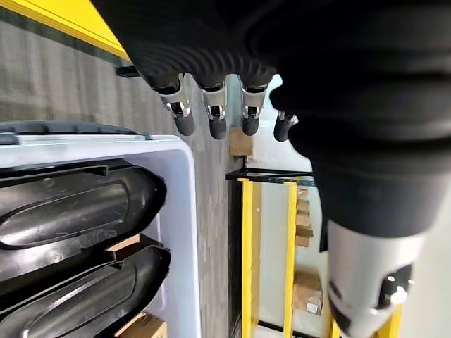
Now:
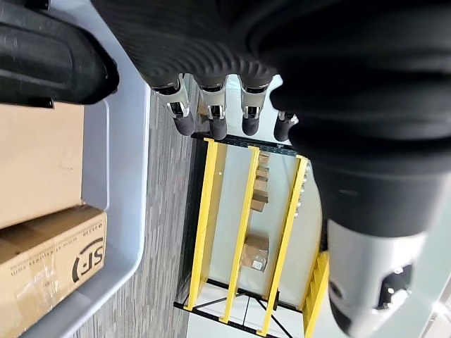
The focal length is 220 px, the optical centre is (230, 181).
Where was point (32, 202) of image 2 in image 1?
out of view
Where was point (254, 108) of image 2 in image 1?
on the gripper
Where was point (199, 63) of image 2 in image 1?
on the gripper
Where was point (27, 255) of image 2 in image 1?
out of view
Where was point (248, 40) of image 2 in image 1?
on the gripper
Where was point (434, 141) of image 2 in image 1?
on the gripper
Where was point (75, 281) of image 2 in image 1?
out of view
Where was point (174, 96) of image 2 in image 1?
on the gripper
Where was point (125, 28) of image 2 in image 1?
on the gripper
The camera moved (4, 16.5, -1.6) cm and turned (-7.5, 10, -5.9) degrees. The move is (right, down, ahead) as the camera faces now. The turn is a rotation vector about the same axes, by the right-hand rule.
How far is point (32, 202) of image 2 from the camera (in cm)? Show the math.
Same point in image 1: out of view, so can't triangulate
Depth by eye ≈ 34.1 cm
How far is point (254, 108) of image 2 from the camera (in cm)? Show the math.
Same point in image 1: it moves with the camera, so can't triangulate
Depth by eye ≈ 15.9 cm
